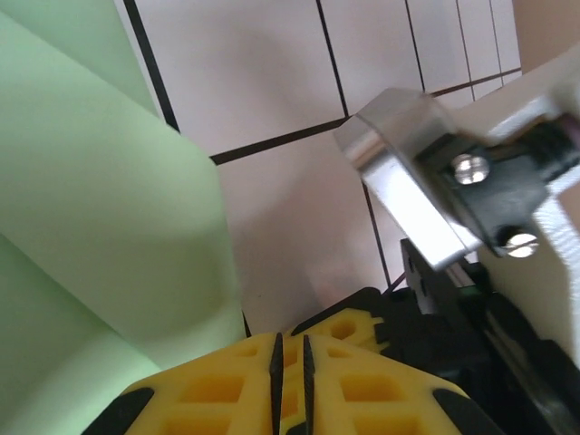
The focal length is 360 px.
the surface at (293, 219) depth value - 6 inches
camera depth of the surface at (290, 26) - 6 inches
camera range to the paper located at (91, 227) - 4 inches
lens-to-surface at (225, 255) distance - 5 inches
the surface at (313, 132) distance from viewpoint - 7 inches
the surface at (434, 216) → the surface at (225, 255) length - 3 inches
